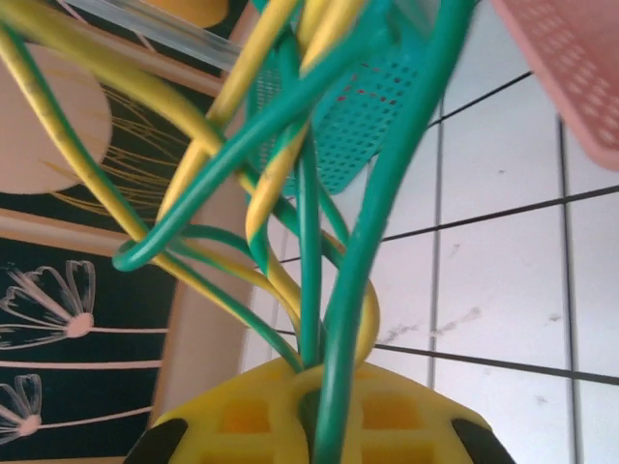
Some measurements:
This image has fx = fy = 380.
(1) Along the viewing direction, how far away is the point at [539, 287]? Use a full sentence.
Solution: The estimated depth of the point at [539, 287] from the camera is 23.0 centimetres.
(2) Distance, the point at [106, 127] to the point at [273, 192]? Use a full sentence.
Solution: distance from the point at [106, 127] to the point at [273, 192] is roughly 70.8 centimetres
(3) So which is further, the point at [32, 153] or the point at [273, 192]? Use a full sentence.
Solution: Looking at the point at [32, 153] and the point at [273, 192], the one further back is the point at [32, 153].
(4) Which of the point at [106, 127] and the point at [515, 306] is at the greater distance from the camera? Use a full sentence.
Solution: Comparing the point at [106, 127] with the point at [515, 306], the object at greater depth is the point at [106, 127].
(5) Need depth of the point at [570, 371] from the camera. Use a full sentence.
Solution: The depth at the point at [570, 371] is 20.6 centimetres.
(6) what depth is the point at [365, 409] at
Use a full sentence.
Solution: From the look of it, the point at [365, 409] is 6.9 centimetres from the camera.
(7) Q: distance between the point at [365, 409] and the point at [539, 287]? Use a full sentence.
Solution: Measured in 3D, the distance from the point at [365, 409] to the point at [539, 287] is 20.7 centimetres.
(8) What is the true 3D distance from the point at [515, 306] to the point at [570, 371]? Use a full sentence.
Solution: The actual distance between the point at [515, 306] and the point at [570, 371] is close to 4.7 centimetres.
